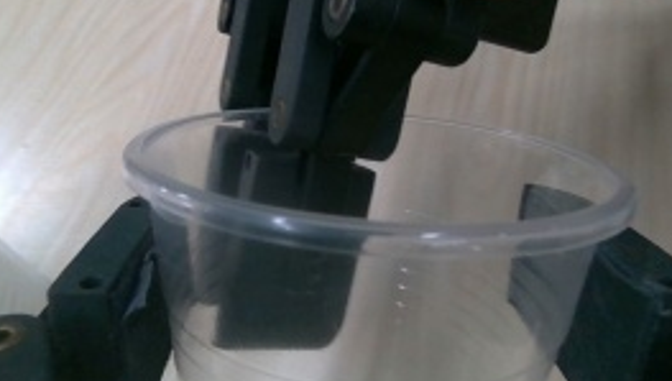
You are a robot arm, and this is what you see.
<question>What's the z-distance of pixel (256,37) from the camera? Measure in mm. Digits only.</question>
<answer>122</answer>
<question>Depth check: which is nearer the camera, pixel (583,72) or pixel (353,141)?</question>
<answer>pixel (353,141)</answer>
<question>i need the depth for pixel (29,75)
Measure in mm. Digits only.</question>
<answer>285</answer>
<question>please estimate depth for pixel (596,285)
Measure in mm. Digits only.</question>
<answer>82</answer>
<question>Tell me how far into the scene pixel (62,308) sits, measured from the camera. Measure in mm. Digits only.</question>
<answer>65</answer>
<question>how far apart pixel (545,190) and pixel (256,37)
Measure in mm. Digits only.</question>
<answer>68</answer>
